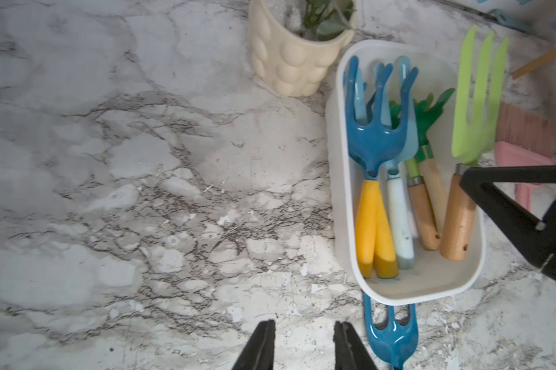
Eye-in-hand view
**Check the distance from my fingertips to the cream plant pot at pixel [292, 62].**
Approximately 20.4 cm.

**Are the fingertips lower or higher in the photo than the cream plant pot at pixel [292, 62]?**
Lower.

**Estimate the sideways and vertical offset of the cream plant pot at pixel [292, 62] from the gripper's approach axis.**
Left by 1.0 cm / up by 10.4 cm.

